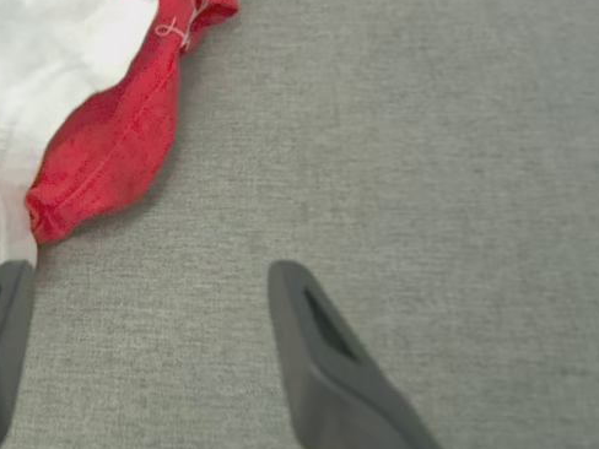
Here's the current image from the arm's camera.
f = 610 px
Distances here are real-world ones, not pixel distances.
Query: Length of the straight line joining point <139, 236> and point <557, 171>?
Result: 144 millimeters
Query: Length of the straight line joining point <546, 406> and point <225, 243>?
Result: 105 millimeters
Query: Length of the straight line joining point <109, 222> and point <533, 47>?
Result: 177 millimeters
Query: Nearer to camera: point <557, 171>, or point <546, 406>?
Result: point <546, 406>
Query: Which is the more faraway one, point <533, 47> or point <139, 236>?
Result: point <533, 47>
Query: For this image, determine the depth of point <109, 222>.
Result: 203 millimeters
